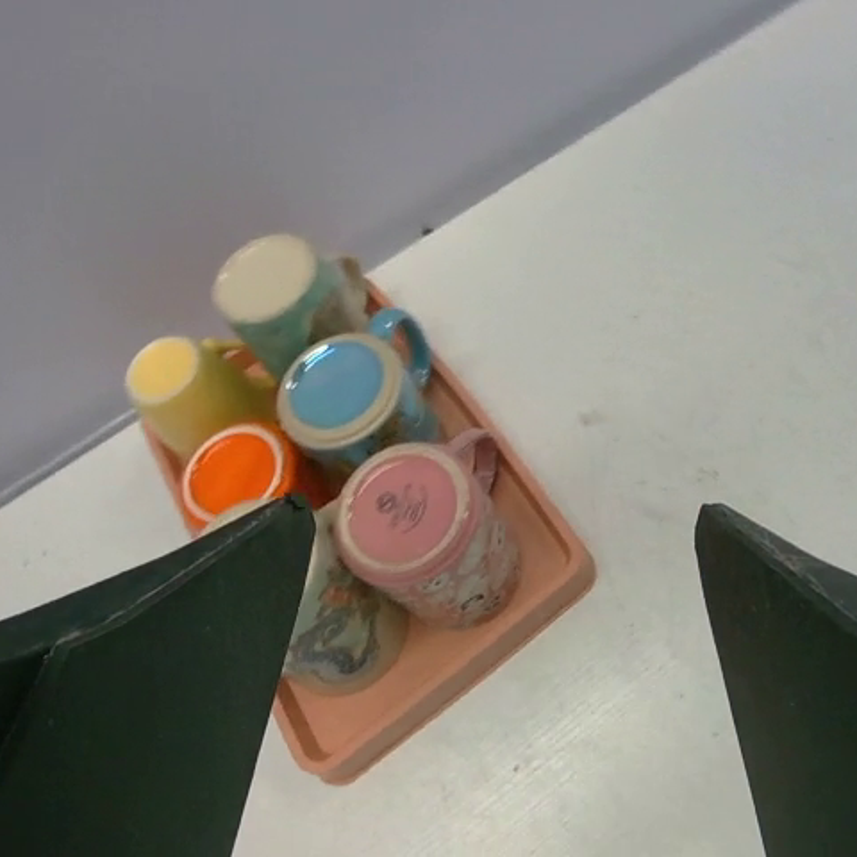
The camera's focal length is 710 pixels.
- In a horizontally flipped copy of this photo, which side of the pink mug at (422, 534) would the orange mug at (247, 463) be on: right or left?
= right
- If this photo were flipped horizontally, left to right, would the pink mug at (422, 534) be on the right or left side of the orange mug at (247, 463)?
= left
